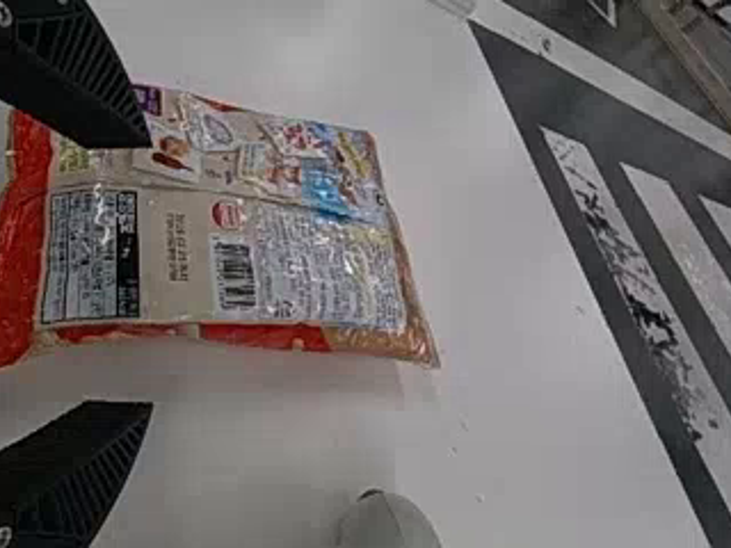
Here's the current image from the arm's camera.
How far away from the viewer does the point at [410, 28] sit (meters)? approx. 0.576 m
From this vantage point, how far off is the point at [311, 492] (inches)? approx. 9.2 in
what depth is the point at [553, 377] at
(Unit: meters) approx. 0.380 m
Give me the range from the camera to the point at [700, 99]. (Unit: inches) approx. 221.9 in
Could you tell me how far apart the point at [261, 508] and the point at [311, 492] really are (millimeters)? approx. 26 mm
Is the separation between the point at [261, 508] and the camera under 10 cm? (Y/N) N
